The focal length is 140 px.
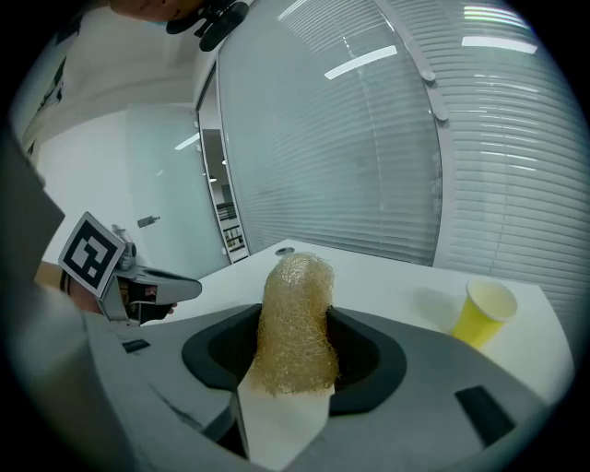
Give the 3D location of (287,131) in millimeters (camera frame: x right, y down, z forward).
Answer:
(-35, -406, 469)

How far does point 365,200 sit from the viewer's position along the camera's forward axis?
37.0 centimetres

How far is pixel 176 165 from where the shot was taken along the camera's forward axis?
3.952 ft

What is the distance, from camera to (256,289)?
0.950ft

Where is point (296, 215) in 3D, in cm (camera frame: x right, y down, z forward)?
(0.1, -8.6, 58.6)

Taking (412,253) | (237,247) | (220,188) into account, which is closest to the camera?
(412,253)

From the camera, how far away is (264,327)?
78 millimetres

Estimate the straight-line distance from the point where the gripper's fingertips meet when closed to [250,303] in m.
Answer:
0.184

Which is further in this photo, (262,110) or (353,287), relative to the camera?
(262,110)

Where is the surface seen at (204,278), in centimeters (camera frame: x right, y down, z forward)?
(-26.6, 12.6, 35.2)

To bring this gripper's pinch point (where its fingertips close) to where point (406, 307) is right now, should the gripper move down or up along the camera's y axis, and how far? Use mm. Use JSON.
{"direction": "down", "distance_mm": 60}

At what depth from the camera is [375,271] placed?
272mm

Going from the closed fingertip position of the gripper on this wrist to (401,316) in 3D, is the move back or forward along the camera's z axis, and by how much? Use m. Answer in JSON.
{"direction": "forward", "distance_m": 0.052}

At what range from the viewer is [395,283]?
22.4cm

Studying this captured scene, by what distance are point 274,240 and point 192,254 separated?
1.336m

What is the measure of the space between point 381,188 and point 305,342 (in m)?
0.390

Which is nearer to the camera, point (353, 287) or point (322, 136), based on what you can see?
point (353, 287)

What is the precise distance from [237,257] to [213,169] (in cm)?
144.7

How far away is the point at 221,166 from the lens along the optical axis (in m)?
1.919

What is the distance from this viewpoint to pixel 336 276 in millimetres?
290

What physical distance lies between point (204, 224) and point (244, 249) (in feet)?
3.183

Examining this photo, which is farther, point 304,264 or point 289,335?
point 304,264

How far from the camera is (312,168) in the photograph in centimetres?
45.7

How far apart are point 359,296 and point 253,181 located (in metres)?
0.745

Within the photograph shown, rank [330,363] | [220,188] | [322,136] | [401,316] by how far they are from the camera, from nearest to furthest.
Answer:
1. [330,363]
2. [401,316]
3. [322,136]
4. [220,188]

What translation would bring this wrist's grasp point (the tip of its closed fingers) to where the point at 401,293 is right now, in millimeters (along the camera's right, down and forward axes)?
(190, 48, 91)

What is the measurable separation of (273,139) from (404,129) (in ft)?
1.615
